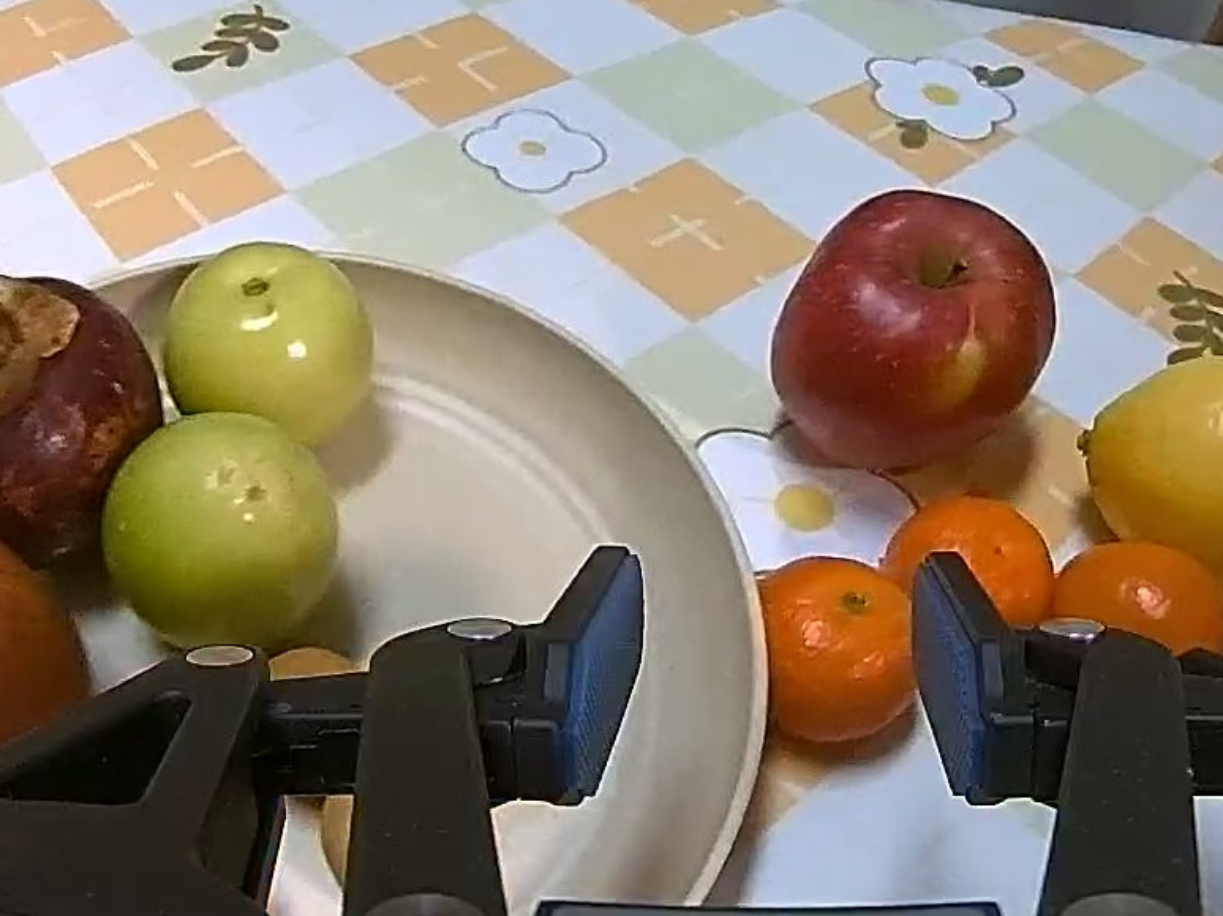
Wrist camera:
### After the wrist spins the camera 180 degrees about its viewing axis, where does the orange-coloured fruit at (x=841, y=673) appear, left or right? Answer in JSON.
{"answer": "left"}

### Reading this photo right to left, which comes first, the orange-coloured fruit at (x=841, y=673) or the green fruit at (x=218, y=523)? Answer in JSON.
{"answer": "the orange-coloured fruit"}

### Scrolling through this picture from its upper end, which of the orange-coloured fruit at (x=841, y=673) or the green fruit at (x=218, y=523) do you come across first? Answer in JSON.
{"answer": "the green fruit"}

